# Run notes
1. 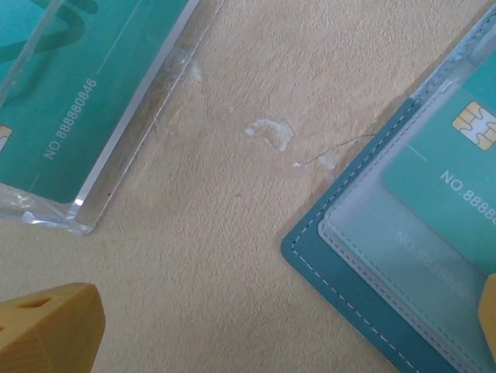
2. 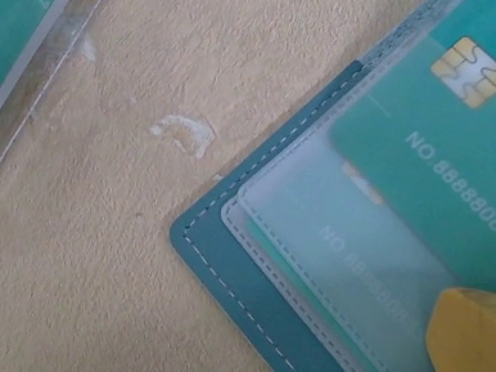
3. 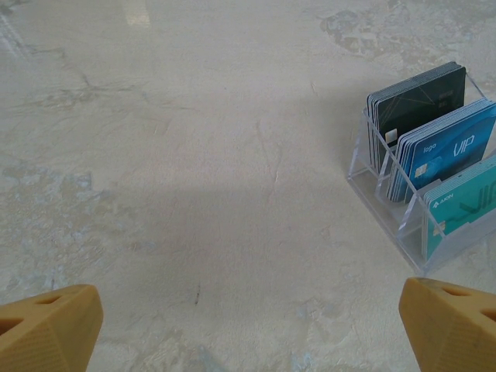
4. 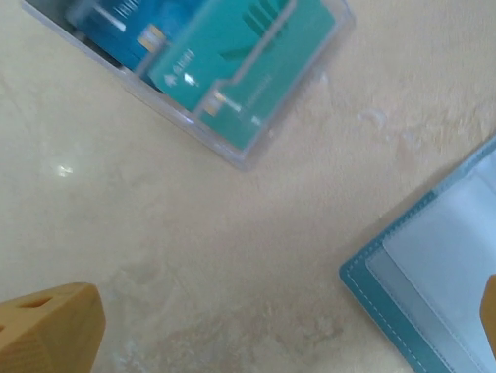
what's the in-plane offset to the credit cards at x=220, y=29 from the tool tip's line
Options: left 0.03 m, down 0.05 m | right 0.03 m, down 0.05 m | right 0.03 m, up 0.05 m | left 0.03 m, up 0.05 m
left 0.03 m, up 0.05 m
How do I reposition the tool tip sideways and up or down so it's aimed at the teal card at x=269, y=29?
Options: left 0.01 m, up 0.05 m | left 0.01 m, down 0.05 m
left 0.01 m, up 0.05 m
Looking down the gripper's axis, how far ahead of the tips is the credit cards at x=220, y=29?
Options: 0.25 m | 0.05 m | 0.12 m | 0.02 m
0.12 m
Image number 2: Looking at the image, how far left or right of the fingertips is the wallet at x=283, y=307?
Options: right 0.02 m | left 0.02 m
right 0.02 m
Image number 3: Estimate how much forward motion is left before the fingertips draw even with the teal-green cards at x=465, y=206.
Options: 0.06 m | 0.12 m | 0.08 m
0.12 m
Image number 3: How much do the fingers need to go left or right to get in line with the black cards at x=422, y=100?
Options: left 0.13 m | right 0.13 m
right 0.13 m
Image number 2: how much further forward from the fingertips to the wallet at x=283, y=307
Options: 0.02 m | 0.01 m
0.01 m
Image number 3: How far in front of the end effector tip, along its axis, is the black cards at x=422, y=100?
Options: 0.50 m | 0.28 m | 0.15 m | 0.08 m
0.15 m
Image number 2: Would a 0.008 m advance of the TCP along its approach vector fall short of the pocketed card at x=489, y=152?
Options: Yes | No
Yes
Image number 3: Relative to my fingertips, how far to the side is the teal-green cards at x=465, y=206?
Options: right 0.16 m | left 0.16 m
right 0.16 m
